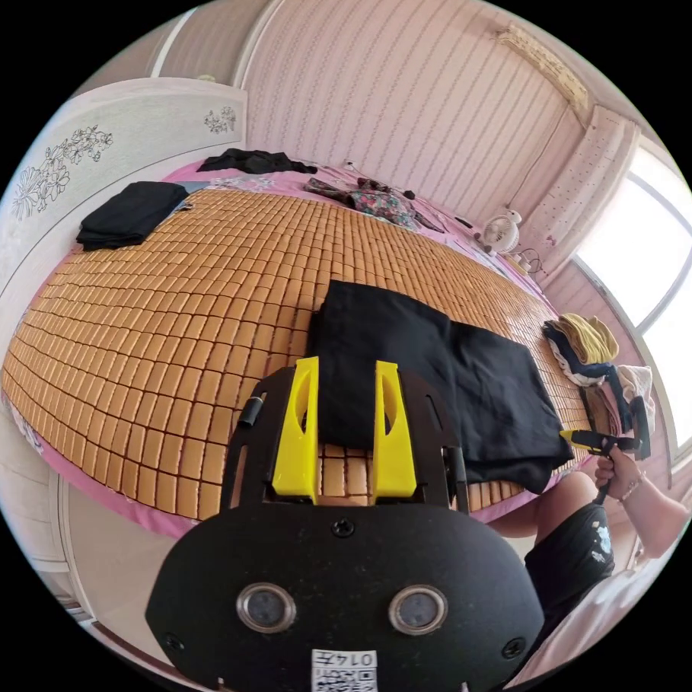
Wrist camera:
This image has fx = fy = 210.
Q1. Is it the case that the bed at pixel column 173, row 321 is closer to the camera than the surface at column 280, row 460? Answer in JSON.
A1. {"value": false}

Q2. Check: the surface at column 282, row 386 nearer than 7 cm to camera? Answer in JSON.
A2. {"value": false}

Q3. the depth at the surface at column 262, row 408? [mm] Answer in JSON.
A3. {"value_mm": 85}

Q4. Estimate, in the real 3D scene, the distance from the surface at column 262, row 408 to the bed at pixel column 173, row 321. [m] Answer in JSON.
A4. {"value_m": 0.262}

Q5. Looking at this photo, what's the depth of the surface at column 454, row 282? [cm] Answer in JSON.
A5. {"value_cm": 56.5}

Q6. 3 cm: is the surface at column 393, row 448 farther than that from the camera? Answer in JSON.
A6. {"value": true}

